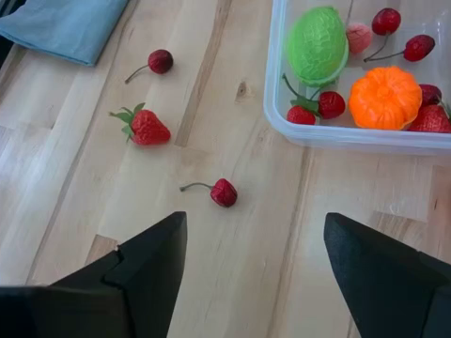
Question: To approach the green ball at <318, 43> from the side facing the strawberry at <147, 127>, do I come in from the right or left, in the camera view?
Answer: Left

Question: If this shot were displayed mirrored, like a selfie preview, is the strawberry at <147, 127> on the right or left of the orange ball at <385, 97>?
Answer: Right

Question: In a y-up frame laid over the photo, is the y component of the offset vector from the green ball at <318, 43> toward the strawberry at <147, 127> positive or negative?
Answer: Negative

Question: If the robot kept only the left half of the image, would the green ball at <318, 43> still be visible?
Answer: No

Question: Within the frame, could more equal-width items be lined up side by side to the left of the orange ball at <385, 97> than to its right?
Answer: Yes

